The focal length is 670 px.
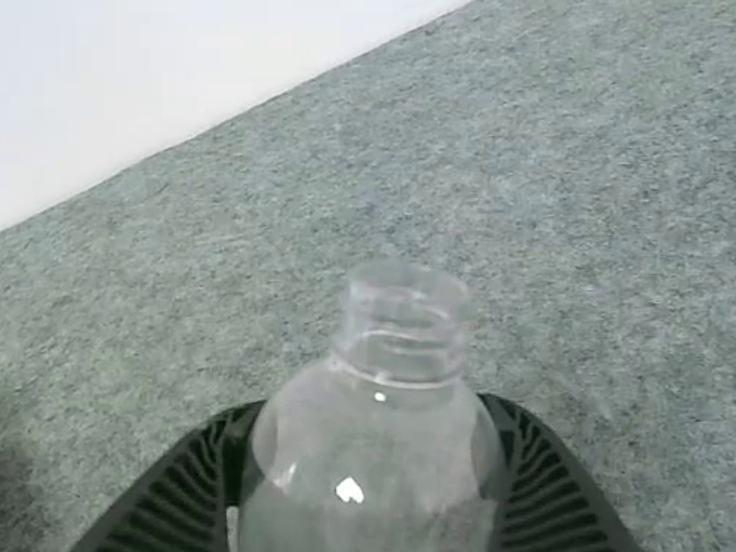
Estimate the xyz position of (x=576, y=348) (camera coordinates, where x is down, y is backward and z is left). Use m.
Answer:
(0.025, -0.233, -0.072)

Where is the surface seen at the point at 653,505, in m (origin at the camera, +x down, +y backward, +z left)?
(0.066, -0.194, -0.082)

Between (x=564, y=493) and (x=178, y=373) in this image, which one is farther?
(x=178, y=373)

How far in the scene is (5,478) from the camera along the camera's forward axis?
0.248 m

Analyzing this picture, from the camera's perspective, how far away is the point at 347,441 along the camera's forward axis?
0.368 feet

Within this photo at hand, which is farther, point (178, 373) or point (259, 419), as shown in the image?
point (178, 373)

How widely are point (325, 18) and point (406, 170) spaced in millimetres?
115

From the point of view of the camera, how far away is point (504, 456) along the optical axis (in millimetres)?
114

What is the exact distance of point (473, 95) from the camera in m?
0.335

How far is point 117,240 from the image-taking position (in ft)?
1.068

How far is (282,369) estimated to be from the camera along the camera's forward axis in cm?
25.3

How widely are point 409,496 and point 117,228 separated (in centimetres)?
26.5

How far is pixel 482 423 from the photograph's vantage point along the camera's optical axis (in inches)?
4.65

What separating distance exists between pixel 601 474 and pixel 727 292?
0.082 meters

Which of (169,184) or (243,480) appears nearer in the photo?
(243,480)

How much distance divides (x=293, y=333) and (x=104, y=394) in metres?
0.079

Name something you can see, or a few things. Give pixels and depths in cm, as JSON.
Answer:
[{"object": "open-necked bottle", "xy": [365, 499], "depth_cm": 10.9}]

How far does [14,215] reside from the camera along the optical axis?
354 millimetres
